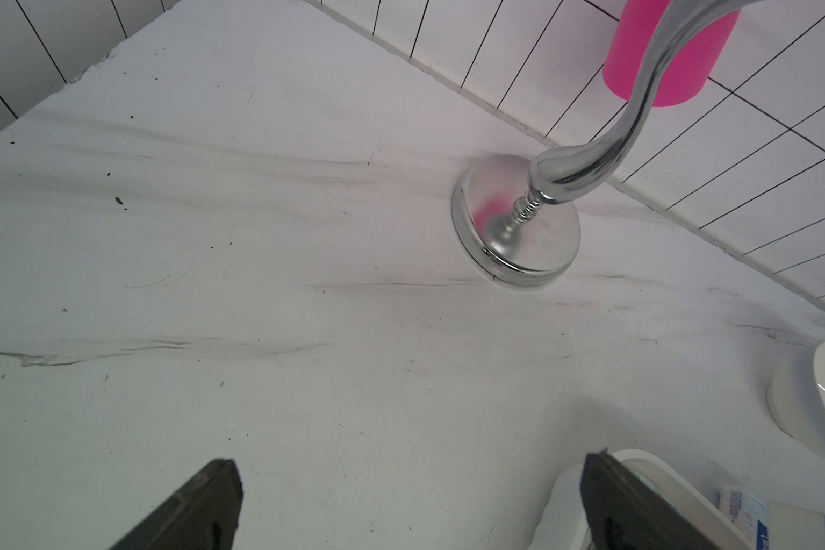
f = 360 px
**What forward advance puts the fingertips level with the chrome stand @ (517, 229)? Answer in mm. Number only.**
283

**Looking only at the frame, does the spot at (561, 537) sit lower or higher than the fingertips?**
lower

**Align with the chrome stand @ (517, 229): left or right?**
right

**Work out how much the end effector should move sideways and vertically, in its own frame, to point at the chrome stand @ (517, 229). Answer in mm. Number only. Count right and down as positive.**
121, 47

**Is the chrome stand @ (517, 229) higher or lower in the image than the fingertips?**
higher

